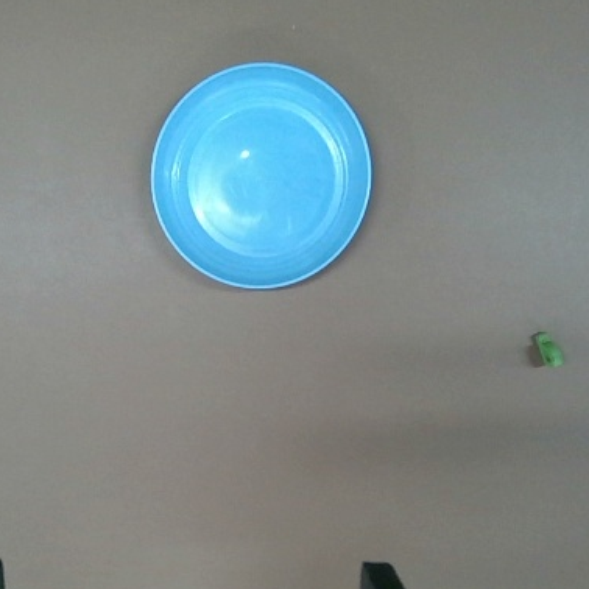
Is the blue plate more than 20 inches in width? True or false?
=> False
